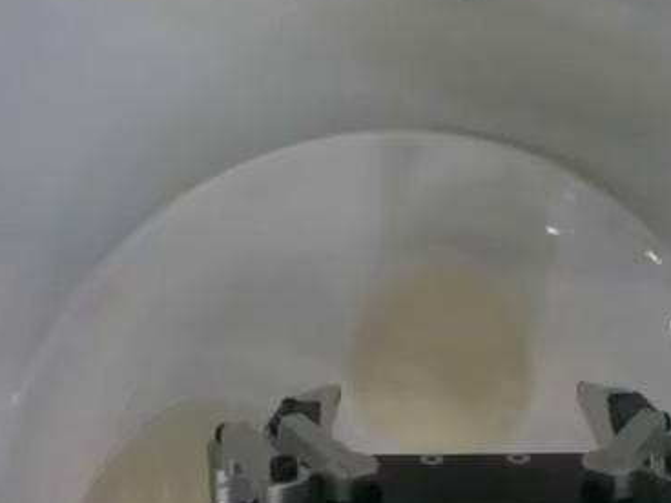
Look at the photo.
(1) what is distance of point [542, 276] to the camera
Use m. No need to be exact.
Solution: 0.26
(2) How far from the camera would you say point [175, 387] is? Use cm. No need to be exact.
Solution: 25
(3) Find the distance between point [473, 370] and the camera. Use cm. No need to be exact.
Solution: 26
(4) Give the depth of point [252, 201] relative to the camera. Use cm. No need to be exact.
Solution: 24
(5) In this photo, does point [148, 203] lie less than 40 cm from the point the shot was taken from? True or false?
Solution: true
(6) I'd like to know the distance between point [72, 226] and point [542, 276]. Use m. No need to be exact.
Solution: 0.20
